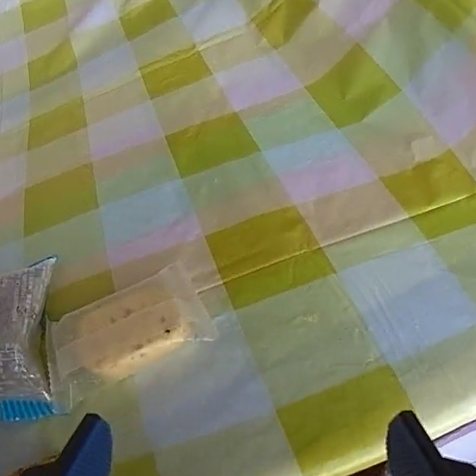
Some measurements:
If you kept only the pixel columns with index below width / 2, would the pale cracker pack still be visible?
Yes
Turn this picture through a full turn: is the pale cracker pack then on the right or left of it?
Left
